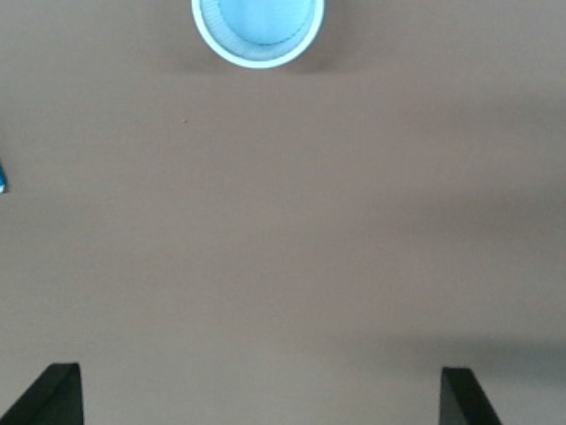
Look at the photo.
(1) From the camera, how far is the spot at (x=514, y=336)?
Solution: about 60.2 cm
(2) What's the camera's distance to the spot at (x=491, y=30)?
Solution: about 49.6 cm
(3) 100 cm — is the blue cup at (x=260, y=0) closer than that to the camera? Reply YES or NO.
Solution: YES
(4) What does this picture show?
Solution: A light blue round container sits at the top of a plain greyish-brown surface, with a bit of a blue object at the left edge and two dark gripper fingers at the bottom.
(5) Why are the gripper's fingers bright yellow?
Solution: They aren't yellow; the gripper's fingers are black.
(6) Is it the spot at (x=294, y=367) or the spot at (x=459, y=43) that's closer to the camera?
Solution: the spot at (x=459, y=43)
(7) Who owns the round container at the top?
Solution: The photo can't show that.
